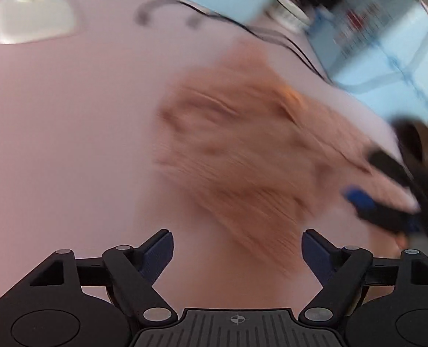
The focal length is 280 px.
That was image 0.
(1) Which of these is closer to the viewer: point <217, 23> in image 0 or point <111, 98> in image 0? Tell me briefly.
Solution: Point <111, 98> in image 0 sits closer.
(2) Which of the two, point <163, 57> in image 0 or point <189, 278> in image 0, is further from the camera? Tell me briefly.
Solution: Point <163, 57> in image 0 is the farther one.
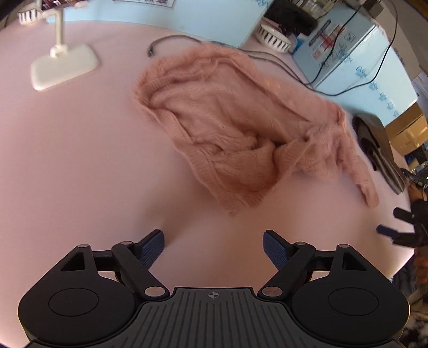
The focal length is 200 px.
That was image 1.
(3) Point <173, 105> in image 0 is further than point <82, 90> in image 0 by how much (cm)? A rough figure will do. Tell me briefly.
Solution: The gap is 4cm.
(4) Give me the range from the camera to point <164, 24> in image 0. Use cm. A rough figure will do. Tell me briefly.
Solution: Somewhere near 32cm.
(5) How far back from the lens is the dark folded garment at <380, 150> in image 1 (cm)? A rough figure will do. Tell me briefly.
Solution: I'd say 39cm.
